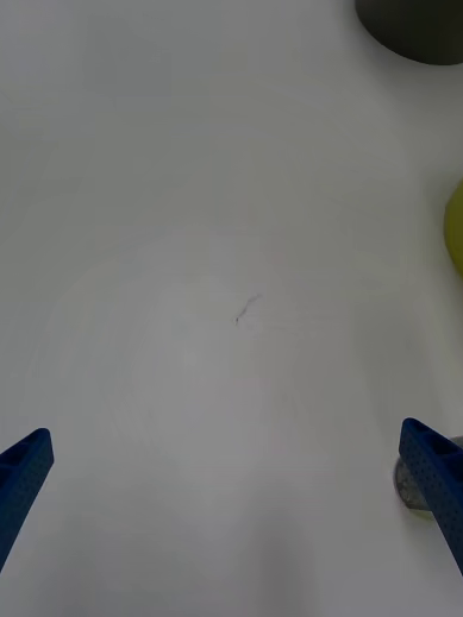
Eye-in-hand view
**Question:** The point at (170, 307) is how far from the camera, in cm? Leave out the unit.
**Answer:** 33

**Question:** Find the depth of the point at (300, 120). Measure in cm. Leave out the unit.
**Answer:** 42

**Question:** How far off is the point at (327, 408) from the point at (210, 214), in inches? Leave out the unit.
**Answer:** 7

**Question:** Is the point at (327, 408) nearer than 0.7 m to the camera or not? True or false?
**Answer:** True.

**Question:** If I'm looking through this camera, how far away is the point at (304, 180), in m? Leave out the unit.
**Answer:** 0.40

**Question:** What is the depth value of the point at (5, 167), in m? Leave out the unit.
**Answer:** 0.34

